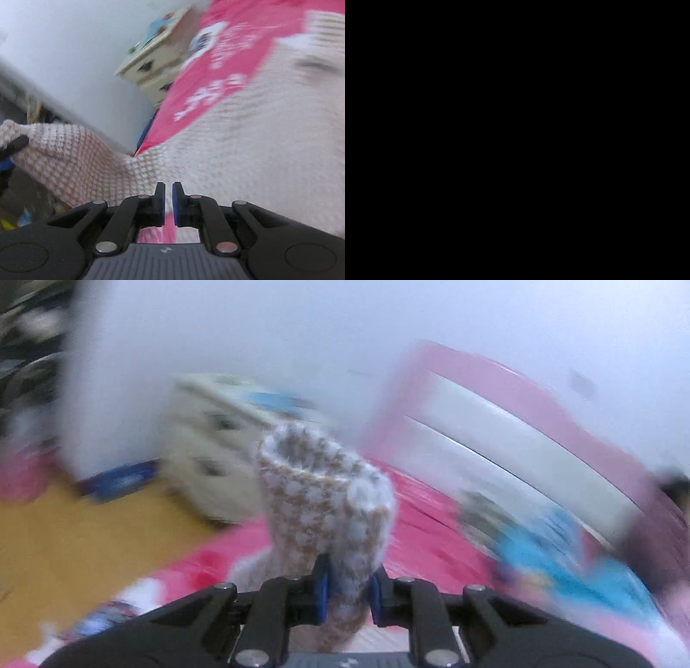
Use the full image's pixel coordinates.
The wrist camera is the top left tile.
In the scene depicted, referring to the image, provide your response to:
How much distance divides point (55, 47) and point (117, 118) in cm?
69.8

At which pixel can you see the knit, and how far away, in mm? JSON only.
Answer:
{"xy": [259, 140], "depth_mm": 291}

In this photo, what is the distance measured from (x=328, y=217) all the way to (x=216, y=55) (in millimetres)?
512

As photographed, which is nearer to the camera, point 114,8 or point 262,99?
point 262,99

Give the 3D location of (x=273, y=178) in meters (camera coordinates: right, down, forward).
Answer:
(0.135, 0.051, 0.245)

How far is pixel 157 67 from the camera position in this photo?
111.6cm

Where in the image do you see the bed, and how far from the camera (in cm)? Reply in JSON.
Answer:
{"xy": [231, 17], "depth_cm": 62.5}

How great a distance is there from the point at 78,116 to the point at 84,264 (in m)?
1.40

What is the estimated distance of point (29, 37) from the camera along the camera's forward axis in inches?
40.14

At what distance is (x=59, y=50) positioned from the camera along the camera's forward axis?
1.15 meters

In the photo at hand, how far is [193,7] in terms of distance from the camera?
104.9 centimetres

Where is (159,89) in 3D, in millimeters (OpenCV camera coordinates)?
(-81, -327, 1293)

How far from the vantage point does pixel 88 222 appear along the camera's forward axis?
0.07 metres

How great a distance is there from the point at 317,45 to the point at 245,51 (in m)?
0.22

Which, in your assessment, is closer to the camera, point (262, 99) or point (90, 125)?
point (262, 99)

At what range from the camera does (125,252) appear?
5.4 cm

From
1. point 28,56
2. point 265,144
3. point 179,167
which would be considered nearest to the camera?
point 265,144

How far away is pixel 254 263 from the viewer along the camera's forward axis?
1.90 inches

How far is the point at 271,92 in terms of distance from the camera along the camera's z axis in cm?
31.7
